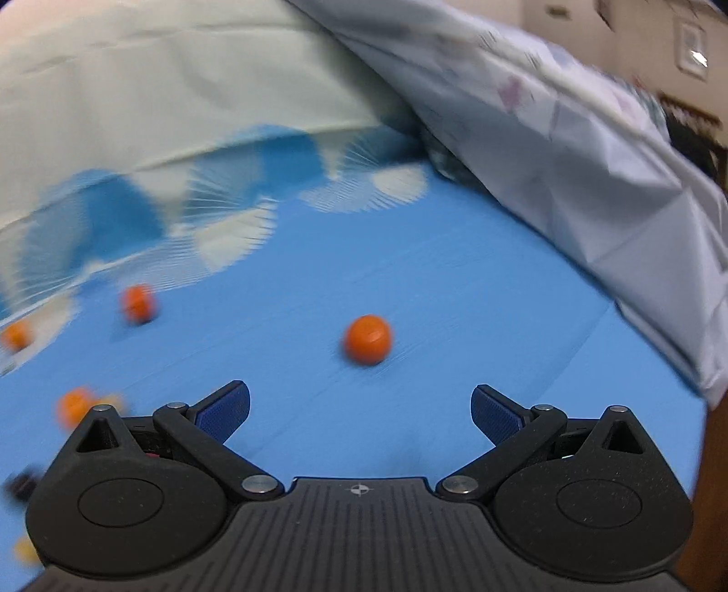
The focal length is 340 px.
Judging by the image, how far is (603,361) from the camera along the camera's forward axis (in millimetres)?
247

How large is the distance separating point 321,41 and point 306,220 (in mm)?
360

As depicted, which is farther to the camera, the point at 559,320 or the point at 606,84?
the point at 606,84

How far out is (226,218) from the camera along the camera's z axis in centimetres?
47.5

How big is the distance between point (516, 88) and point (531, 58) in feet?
0.196

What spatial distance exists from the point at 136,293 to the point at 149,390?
0.385ft

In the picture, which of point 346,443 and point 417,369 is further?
point 417,369

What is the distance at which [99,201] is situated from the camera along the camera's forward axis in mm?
360

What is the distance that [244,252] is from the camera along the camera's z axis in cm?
40.3

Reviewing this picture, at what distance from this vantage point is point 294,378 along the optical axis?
0.832 ft

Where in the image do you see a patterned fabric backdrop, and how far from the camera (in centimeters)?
(159, 114), 37.6 centimeters

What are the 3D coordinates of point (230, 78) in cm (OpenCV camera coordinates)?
(-20.4, -35.6, 41.9)

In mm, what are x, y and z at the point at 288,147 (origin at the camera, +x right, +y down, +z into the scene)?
(-122, -265, 519)

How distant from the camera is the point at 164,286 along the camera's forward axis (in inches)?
13.89

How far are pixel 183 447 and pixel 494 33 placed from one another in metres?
0.577

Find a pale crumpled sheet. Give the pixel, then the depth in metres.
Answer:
(569, 137), 0.340 metres

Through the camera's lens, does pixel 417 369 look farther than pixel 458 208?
No

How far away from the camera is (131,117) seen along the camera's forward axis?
1.149 ft

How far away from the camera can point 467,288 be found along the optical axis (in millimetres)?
340

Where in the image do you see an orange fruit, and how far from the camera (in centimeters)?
(367, 338), 25.5 centimeters
